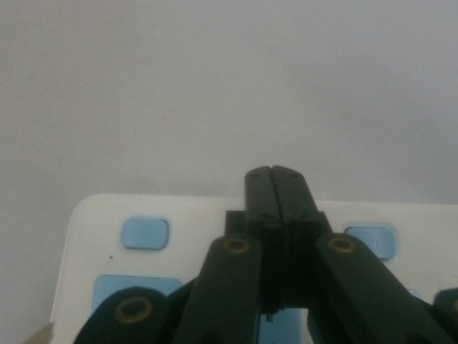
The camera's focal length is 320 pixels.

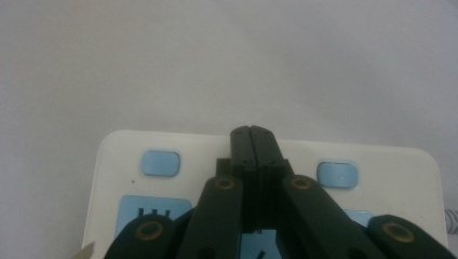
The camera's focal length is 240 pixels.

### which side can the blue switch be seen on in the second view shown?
Right.

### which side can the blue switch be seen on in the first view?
Left.

